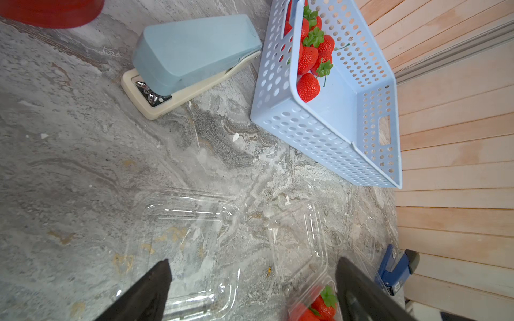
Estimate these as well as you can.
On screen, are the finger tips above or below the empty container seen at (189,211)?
below
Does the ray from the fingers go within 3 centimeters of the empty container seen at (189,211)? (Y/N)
N
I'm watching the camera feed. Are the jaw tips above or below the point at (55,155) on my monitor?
below
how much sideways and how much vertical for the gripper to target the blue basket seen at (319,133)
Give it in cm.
8.4 centimeters right, 1.9 centimeters up
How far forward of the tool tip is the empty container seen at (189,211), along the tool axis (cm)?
7.6 centimeters
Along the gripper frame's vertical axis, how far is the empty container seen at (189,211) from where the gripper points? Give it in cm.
3.0 centimeters down
